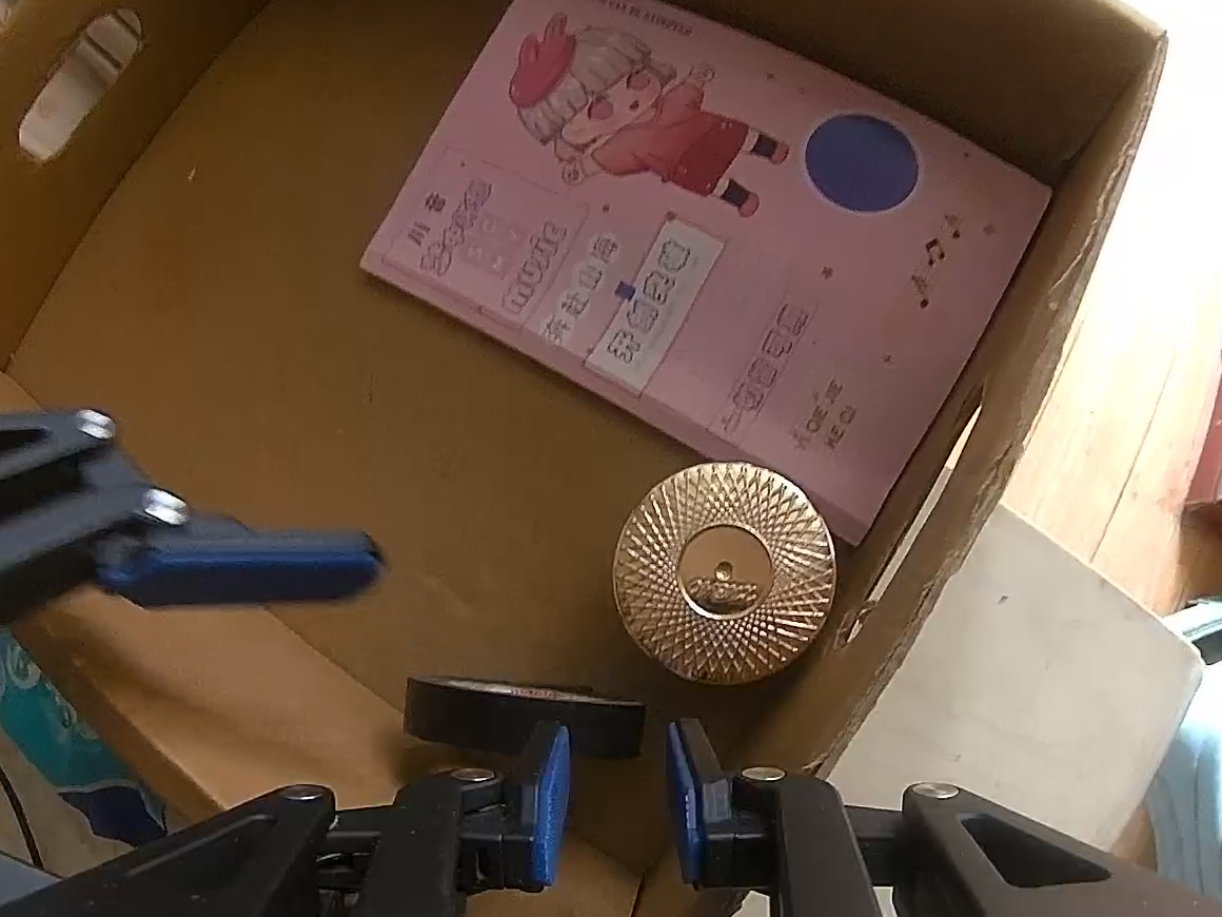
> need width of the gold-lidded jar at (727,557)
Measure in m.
Looks like 0.059 m.
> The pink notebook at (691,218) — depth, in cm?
Approximately 23.7 cm.
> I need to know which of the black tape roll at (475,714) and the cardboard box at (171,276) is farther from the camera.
The cardboard box, by depth.
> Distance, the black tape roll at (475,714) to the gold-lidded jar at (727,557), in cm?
Approximately 7.6 cm.
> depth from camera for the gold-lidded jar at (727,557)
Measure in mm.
Somewhere near 206 mm.
